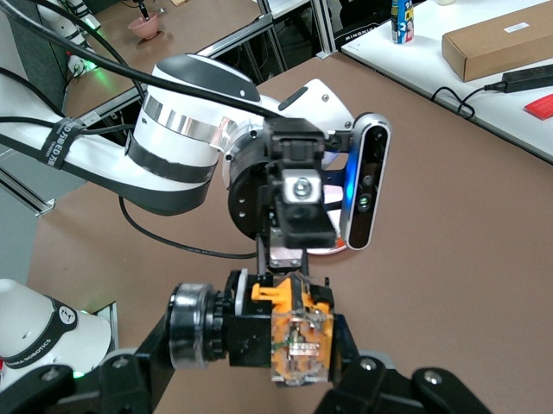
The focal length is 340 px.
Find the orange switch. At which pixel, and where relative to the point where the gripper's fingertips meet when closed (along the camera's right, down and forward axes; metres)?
(295, 332), offset (0.017, -0.013, -0.038)

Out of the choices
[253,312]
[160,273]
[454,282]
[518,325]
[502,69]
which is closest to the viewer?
[253,312]

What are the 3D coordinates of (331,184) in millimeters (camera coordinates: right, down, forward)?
(45, -21, 283)

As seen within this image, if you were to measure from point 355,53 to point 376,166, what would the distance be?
1.026 m

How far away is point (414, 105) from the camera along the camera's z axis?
0.875m

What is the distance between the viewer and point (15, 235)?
118.1 cm

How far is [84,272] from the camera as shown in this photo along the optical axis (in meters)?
0.860

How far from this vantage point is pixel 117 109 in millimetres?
1630

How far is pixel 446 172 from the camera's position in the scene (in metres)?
0.703

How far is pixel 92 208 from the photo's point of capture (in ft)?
3.422

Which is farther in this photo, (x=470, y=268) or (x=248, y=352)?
(x=470, y=268)

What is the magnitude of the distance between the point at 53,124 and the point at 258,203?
0.715 feet

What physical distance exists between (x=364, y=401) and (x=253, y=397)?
521 mm

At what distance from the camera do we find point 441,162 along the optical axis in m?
0.723

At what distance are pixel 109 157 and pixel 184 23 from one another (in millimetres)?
2040

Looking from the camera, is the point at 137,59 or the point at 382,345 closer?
the point at 382,345

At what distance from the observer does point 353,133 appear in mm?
256

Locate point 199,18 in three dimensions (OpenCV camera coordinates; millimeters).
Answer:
(-478, -1143, 1994)
